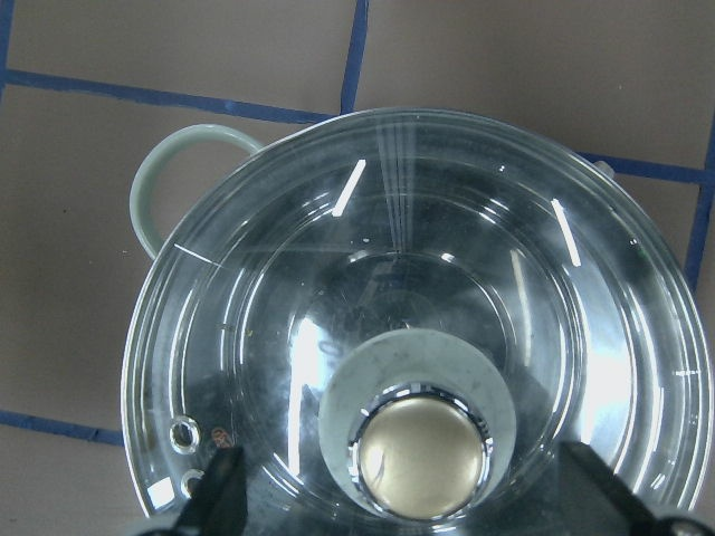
Query: Give the range difference of the spot at pixel (104, 334) relative to the spot at pixel (346, 394).
Result: 7.3 in
Query: Report the depth value at the spot at pixel (165, 48).
Result: 13.8 in
Query: What's the range from the camera to the spot at pixel (117, 247)?
Result: 14.1 in
Query: What's the spatial distance between the spot at pixel (117, 247) and the spot at pixel (104, 334)?
Result: 2.4 in
